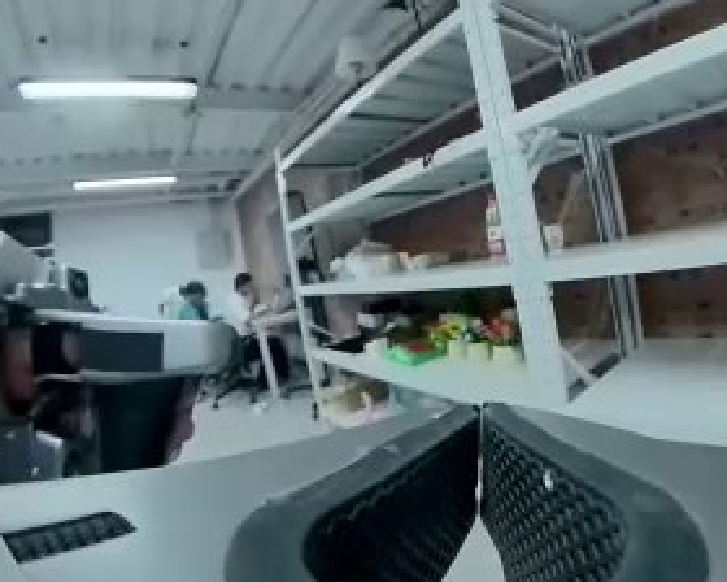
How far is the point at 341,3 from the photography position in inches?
91.47

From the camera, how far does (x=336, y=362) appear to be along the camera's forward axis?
2379 mm

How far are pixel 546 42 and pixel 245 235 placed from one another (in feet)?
19.296

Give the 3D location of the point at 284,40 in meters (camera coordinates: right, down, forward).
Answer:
(-0.712, -1.901, 2.739)

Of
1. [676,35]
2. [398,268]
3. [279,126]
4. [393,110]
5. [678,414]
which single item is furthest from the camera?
[279,126]

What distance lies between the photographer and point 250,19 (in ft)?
7.916

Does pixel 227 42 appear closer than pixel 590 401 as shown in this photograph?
No

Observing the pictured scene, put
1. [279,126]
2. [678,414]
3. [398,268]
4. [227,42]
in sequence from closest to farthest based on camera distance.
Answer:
1. [678,414]
2. [398,268]
3. [227,42]
4. [279,126]

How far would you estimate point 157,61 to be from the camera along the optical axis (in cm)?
275.4

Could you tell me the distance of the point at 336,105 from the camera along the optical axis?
3.305 meters

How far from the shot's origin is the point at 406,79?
1.474 m

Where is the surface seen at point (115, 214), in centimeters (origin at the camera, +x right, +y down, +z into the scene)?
(-378.1, -100.5, 570.3)

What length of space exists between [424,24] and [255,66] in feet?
5.535

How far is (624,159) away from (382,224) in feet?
6.003

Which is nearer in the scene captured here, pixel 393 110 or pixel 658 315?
pixel 658 315

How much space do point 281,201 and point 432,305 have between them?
1.257 m

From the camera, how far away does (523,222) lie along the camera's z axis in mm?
995

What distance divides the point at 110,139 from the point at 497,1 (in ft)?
15.689

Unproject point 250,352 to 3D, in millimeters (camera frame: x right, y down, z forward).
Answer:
(-1139, 620, 4096)

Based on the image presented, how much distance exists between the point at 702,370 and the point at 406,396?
165.1cm

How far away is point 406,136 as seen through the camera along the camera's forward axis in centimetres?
233.3

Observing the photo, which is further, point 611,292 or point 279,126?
point 279,126

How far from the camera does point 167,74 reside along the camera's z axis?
2.986 m
